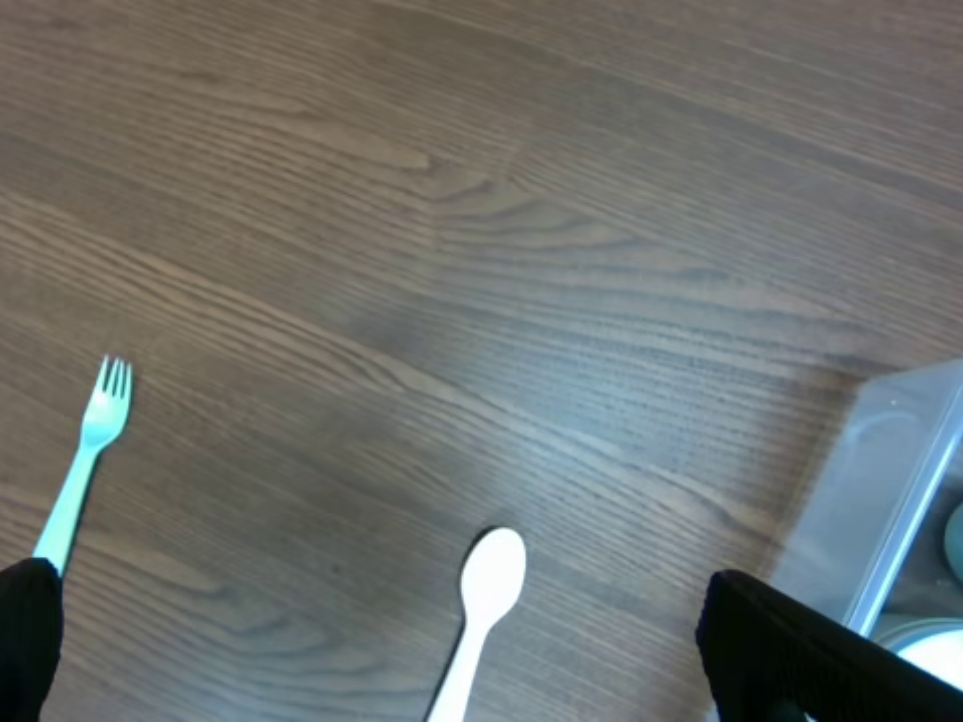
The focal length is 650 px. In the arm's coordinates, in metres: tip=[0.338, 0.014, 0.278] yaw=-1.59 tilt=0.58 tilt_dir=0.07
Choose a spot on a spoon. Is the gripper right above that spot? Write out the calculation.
Spoon: pixel (494, 570)
Where the gripper would land: (416, 480)
Offset right in the image ≈ 0.044 m
Offset up in the image ≈ -0.048 m
Image right, in the arm's axes = (cos(yaw), sin(yaw)) = (cos(-1.59), sin(-1.59)) = (-0.019, -1.000)
Image up, in the arm's axes = (-sin(yaw), cos(yaw)) = (1.000, -0.019)
Move = offset right · image right + offset up · image up = 0.044 · (-0.019, -1.000) + (-0.048) · (1.000, -0.019) = (-0.049, -0.043) m
New position = tip + move = (0.338, 0.014) + (-0.049, -0.043) = (0.289, -0.029) m
Distance to move = √((-0.049)² + (-0.043)²) = 0.065 m
Lined up (within 0.02 m)? 0.065 ≥ 0.02, so no
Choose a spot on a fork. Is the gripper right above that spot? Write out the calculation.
Fork: pixel (111, 394)
Where the gripper would land: (416, 480)
Offset right in the image ≈ -0.182 m
Offset up in the image ≈ 0.050 m
Image right, in the arm's axes = (cos(yaw), sin(yaw)) = (cos(-1.59), sin(-1.59)) = (-0.019, -1.000)
Image up, in the arm's axes = (-sin(yaw), cos(yaw)) = (1.000, -0.019)
Move = offset right · image right + offset up · image up = -0.182 · (-0.019, -1.000) + 0.050 · (1.000, -0.019) = (0.053, 0.181) m
New position = tip + move = (0.338, 0.014) + (0.053, 0.181) = (0.391, 0.195) m
Distance to move = √(0.053² + 0.181²) = 0.189 m
Lined up (within 0.02 m)? 0.189 ≥ 0.02, so no
